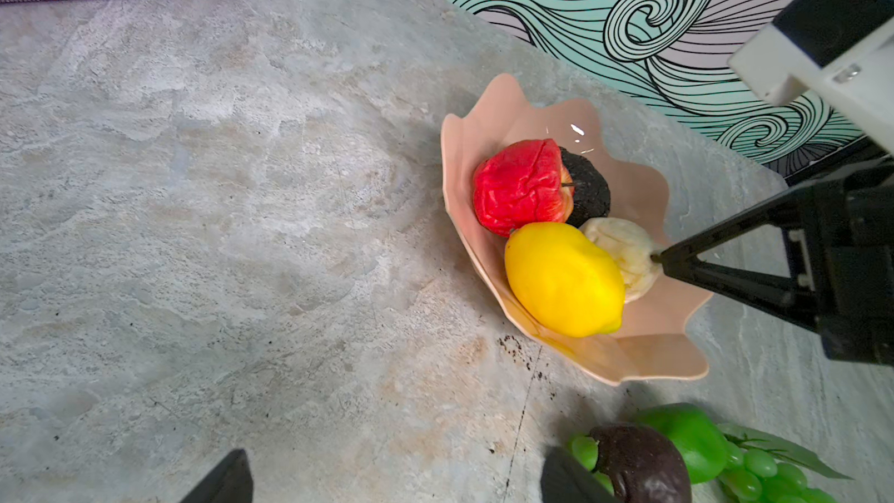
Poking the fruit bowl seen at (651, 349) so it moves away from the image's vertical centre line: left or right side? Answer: left
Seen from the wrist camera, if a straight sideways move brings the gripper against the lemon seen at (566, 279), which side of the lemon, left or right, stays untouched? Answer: right
